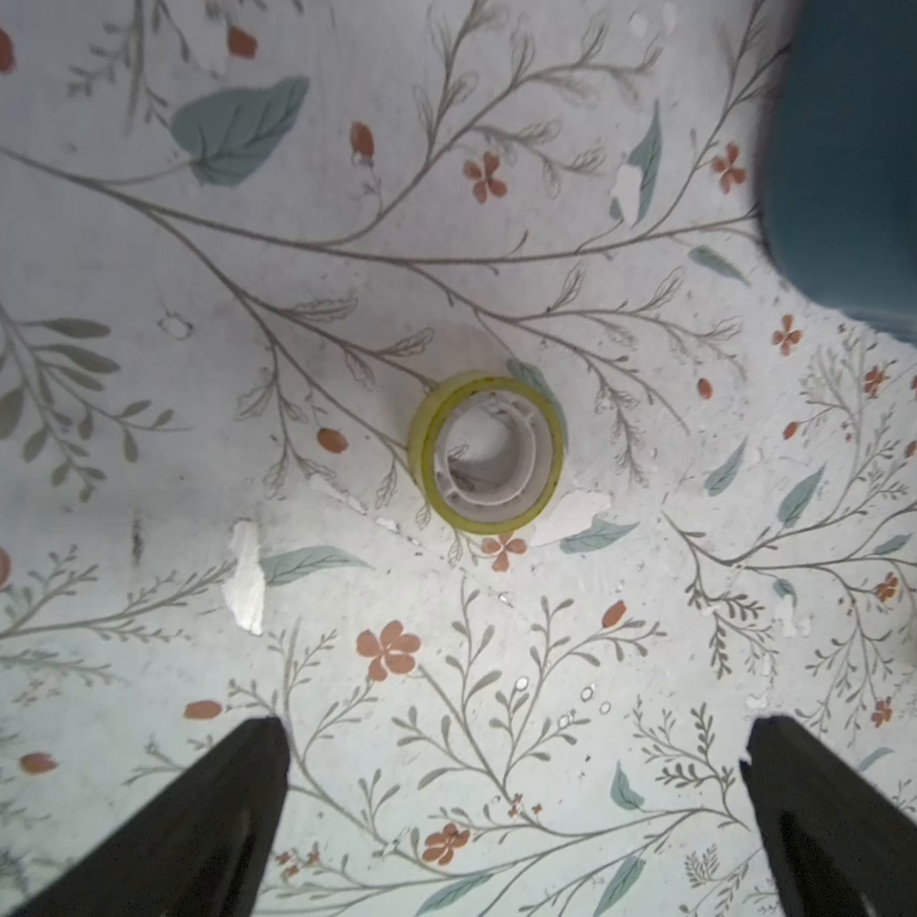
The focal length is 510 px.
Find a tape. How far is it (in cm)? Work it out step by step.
Pixel: (487, 494)
Endpoints: (408, 439), (562, 469)
Size in pixels = sqrt((562 - 408)**2 + (469 - 439)**2) = 157 px
Actual size ~ 4.8 cm
Distance from the camera = focal length * actual size / size in pixels = 510 * 4.8 / 157 = 15.6 cm
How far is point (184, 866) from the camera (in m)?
0.066
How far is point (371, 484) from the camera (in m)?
0.148
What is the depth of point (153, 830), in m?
0.066
